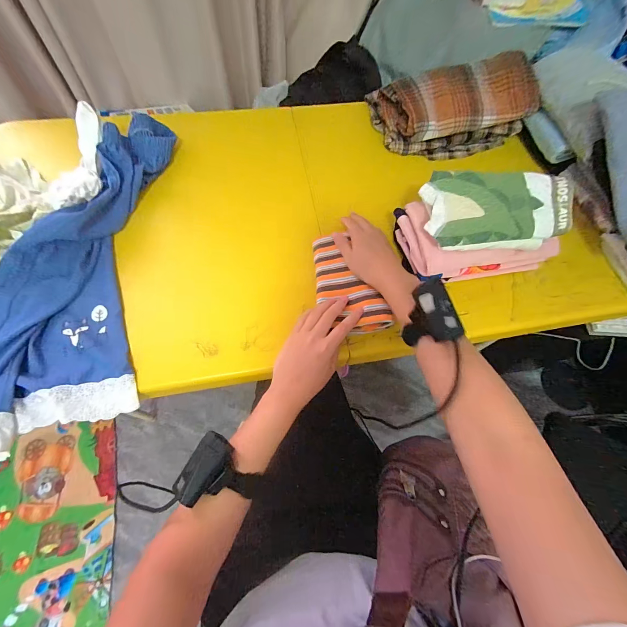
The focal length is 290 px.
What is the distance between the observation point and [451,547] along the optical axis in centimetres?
34.4

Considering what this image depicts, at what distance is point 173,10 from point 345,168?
809mm

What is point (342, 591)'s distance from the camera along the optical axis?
0.33 metres

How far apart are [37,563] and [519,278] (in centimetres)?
142.9

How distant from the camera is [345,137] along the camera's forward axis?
63.0cm

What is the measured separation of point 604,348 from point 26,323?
1.21m

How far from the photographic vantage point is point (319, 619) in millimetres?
297

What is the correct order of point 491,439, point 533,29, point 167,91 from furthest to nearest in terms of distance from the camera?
point 167,91 > point 533,29 > point 491,439

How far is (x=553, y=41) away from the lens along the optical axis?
24.98 inches

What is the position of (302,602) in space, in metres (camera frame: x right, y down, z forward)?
(-0.012, 0.313, 0.319)

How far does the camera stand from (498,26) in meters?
0.67

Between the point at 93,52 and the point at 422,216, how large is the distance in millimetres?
1093

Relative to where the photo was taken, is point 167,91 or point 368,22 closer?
point 368,22

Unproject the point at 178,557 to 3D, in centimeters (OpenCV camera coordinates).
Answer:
(-13.1, 23.7, 28.5)

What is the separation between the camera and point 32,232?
39.6 centimetres

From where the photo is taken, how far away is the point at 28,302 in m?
0.40

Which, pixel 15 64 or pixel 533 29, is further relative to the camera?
pixel 15 64

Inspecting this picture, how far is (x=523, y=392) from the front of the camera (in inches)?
41.46

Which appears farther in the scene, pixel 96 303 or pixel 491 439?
pixel 96 303

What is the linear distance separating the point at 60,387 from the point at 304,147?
58.3cm

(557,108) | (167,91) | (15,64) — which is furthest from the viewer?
(167,91)

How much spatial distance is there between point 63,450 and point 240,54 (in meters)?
1.40

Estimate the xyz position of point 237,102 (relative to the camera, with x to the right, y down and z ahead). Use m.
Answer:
(-0.271, -0.749, 1.043)
